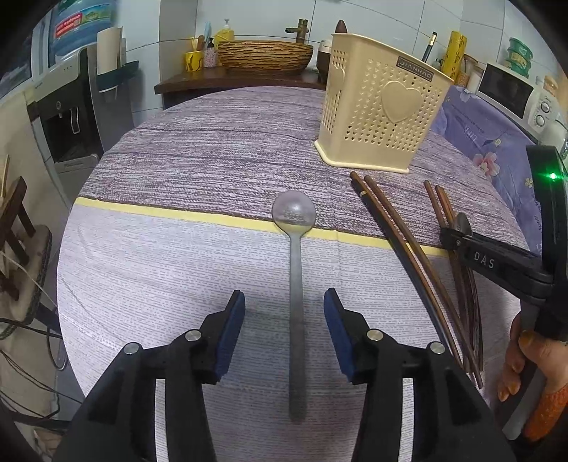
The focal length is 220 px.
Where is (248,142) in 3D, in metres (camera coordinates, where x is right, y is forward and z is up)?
(-0.046, 0.258, 0.123)

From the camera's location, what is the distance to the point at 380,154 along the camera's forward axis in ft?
0.778

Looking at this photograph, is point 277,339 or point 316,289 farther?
point 316,289

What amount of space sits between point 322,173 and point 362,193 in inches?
1.99

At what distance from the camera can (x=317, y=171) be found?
231 mm

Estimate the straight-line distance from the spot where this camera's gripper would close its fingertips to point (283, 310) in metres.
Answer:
0.011

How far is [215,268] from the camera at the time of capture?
144mm

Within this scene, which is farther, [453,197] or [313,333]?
[453,197]

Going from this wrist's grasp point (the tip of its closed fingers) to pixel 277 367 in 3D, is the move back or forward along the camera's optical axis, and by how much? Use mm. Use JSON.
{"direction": "back", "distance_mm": 21}

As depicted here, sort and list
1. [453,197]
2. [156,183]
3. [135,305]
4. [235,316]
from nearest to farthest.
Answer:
[235,316], [135,305], [156,183], [453,197]

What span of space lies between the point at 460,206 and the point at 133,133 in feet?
1.721

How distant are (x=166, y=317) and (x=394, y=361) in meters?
0.127

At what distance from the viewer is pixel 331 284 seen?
0.148m

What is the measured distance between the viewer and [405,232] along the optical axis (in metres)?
0.184

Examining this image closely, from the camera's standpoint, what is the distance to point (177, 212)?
6.77 inches

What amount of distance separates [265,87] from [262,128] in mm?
288

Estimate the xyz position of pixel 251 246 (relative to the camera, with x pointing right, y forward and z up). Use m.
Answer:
(-0.025, 0.160, -0.006)

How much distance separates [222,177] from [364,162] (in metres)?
0.169

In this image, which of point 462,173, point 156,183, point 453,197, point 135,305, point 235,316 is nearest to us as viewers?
point 235,316

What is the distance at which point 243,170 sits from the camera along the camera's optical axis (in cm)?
21.8

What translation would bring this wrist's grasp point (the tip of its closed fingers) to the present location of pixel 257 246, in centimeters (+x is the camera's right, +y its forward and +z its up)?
(-2.0, 3.0, 2.9)

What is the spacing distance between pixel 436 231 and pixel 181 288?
0.812 feet

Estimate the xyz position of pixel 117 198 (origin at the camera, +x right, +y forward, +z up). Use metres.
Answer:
(-0.173, 0.175, 0.041)

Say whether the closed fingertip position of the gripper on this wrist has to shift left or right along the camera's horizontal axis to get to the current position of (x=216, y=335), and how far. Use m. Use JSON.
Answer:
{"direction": "left", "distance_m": 0.027}

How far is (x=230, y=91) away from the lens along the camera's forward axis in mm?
420

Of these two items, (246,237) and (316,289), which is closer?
(316,289)

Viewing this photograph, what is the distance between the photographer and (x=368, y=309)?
0.450 feet
